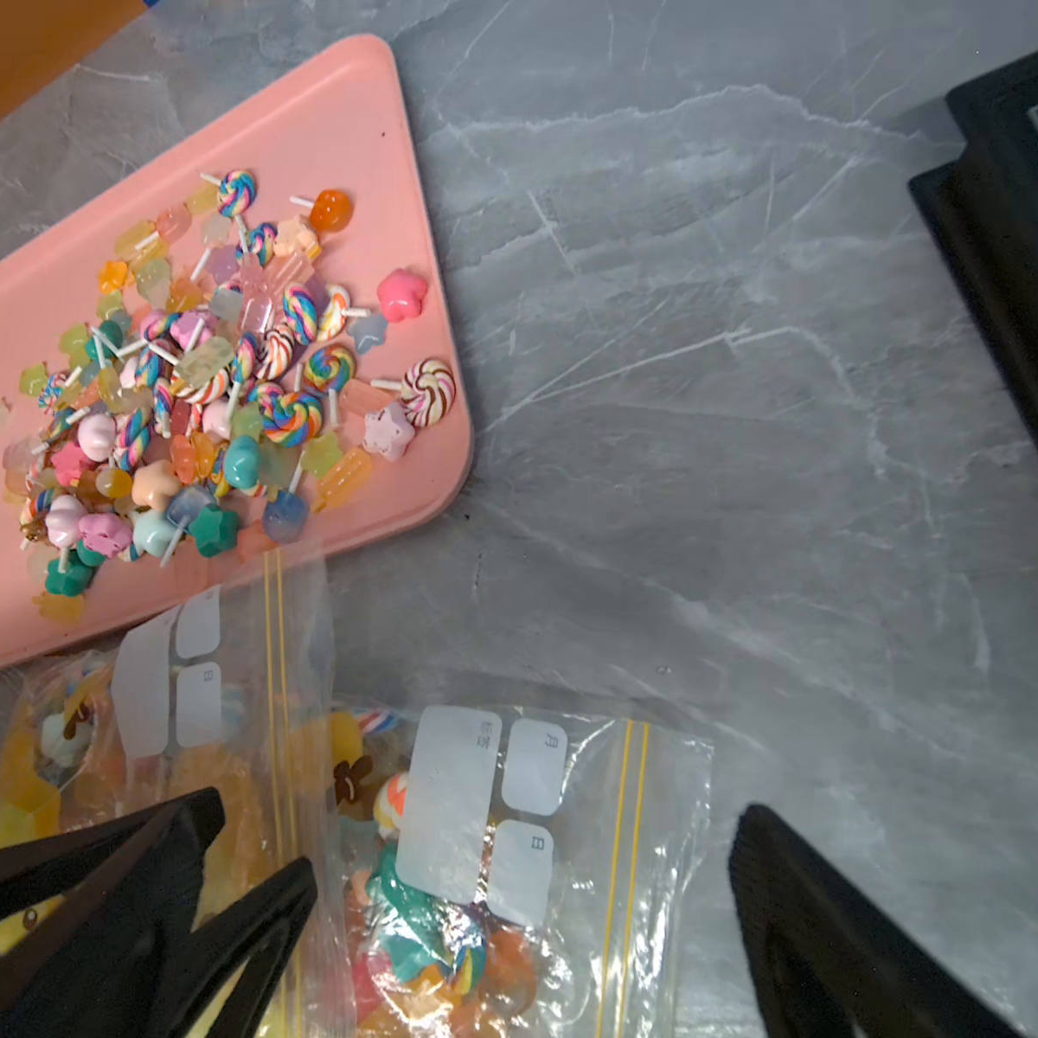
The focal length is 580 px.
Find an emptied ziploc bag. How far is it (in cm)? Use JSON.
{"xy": [524, 823], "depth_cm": 19.4}
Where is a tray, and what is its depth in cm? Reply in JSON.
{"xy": [335, 102], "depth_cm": 33.4}
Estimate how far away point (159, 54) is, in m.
0.42
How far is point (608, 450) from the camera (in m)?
0.23
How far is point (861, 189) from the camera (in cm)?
21.8
